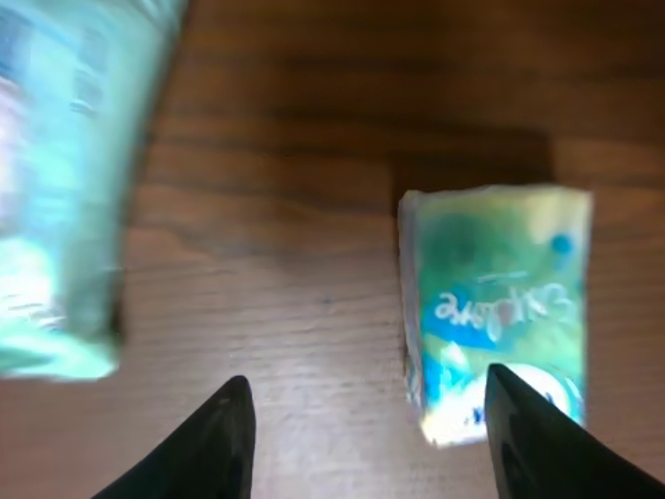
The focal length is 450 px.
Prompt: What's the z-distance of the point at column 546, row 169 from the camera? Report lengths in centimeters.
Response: Around 14.8 cm.

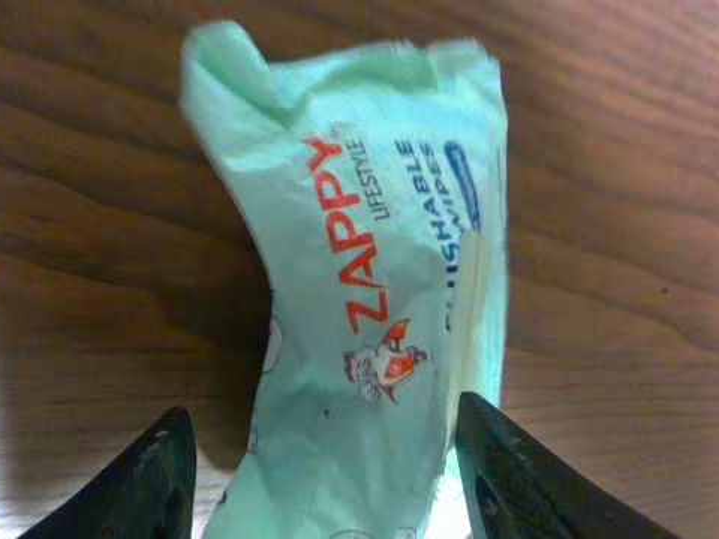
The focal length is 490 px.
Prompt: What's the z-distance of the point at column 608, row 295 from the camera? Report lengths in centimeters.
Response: Around 16.5 cm.

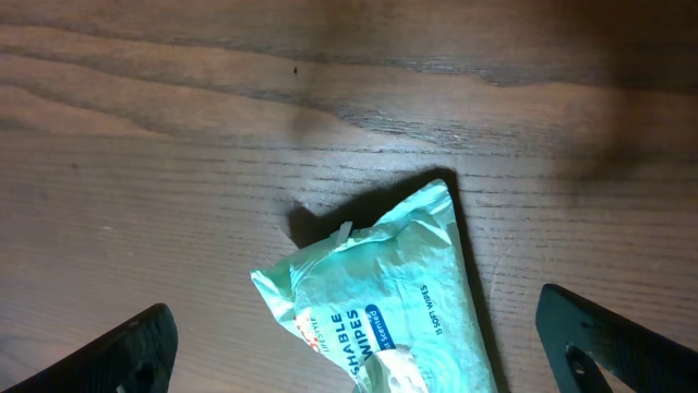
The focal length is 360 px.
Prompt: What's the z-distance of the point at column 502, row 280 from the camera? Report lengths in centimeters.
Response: Around 13.2 cm.

